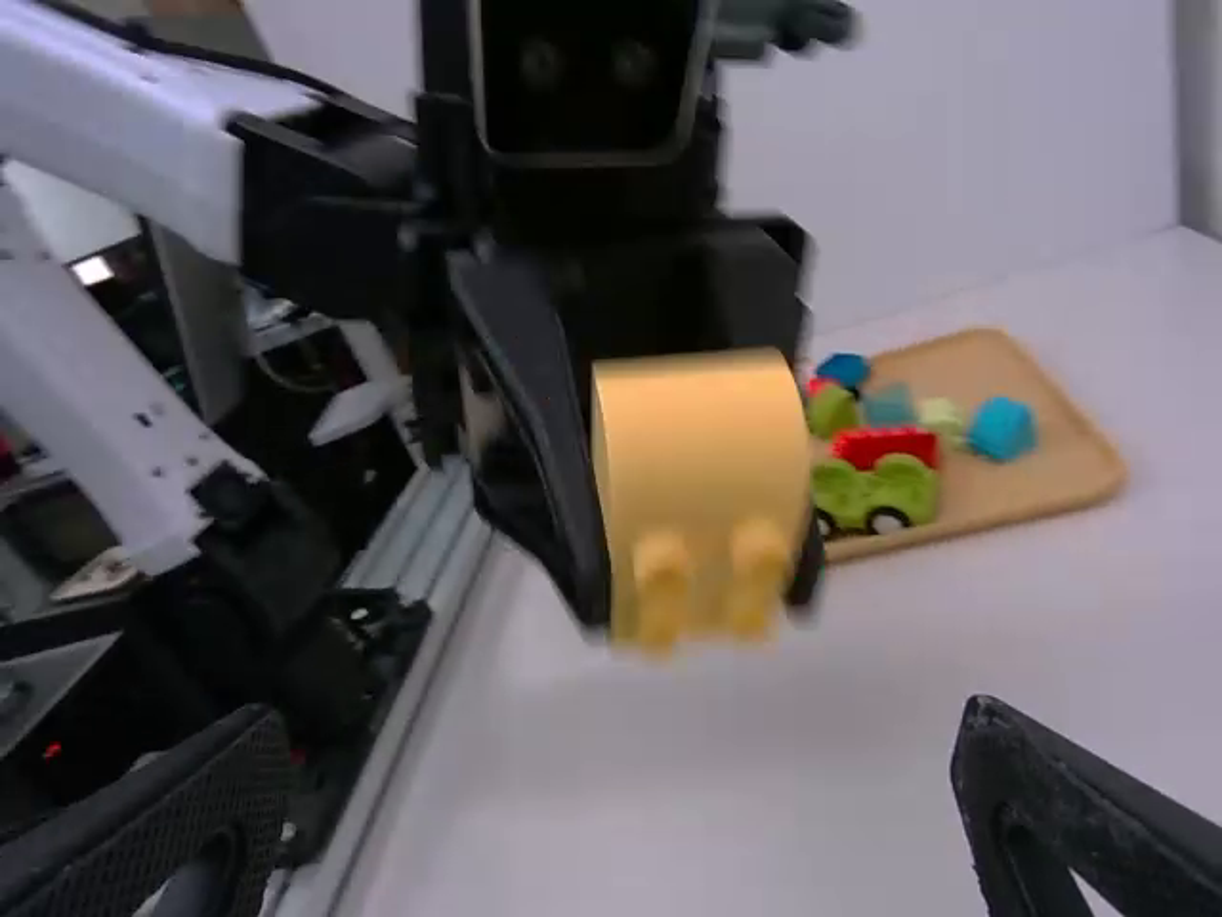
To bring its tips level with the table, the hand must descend 255 millimetres.
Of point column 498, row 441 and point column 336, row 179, point column 498, row 441 is lower.
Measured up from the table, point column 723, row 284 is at 278 millimetres.
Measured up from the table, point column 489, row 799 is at 0 millimetres.
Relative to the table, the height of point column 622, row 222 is 293 millimetres.
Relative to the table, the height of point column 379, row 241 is 306 millimetres.
